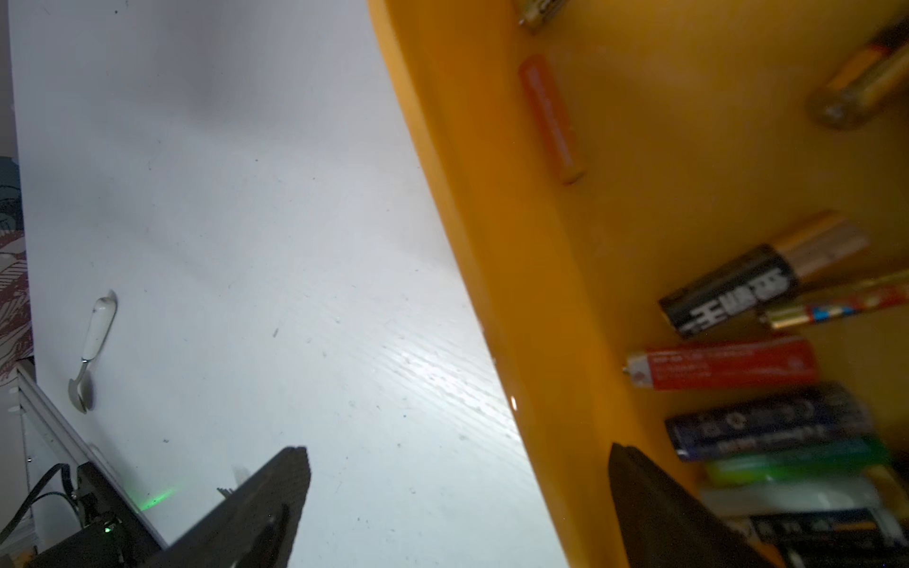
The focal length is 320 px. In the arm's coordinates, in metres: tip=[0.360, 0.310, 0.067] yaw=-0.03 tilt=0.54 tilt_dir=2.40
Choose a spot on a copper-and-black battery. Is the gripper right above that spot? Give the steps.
Copper-and-black battery: at (765, 275)
Where the gripper would land: (503, 390)
Offset right in the image ≈ 0.082 m
Offset up in the image ≈ 0.053 m
Image right, in the arm's axes = (cos(yaw), sin(yaw)) = (cos(-0.03), sin(-0.03)) = (1.000, -0.030)
Image up, in the arm's axes = (-sin(yaw), cos(yaw)) = (0.030, 1.000)
Move = offset right × image right + offset up × image up = 0.082 × (1.000, -0.030) + 0.053 × (0.030, 1.000) = (0.084, 0.051) m
Goal = tip + move = (0.360, 0.310) + (0.084, 0.051) = (0.444, 0.361) m
Distance to move = √(0.084² + 0.051²) = 0.098 m
Lined up (within 0.02 m)? 0.098 ≥ 0.02, so no
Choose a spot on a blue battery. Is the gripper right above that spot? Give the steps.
Blue battery: at (812, 415)
Where the gripper would land: (503, 390)
Offset right in the image ≈ 0.099 m
Offset up in the image ≈ 0.014 m (as if seen from straight overhead; perspective puts the point's pixel below the landing spot)
Image right, in the arm's axes = (cos(yaw), sin(yaw)) = (cos(-0.03), sin(-0.03)) = (1.000, -0.030)
Image up, in the arm's axes = (-sin(yaw), cos(yaw)) = (0.030, 1.000)
Move = offset right × image right + offset up × image up = 0.099 × (1.000, -0.030) + 0.014 × (0.030, 1.000) = (0.099, 0.011) m
Goal = tip + move = (0.360, 0.310) + (0.099, 0.011) = (0.459, 0.321) m
Distance to move = √(0.099² + 0.011²) = 0.100 m
Lined up (within 0.02 m)? 0.100 ≥ 0.02, so no
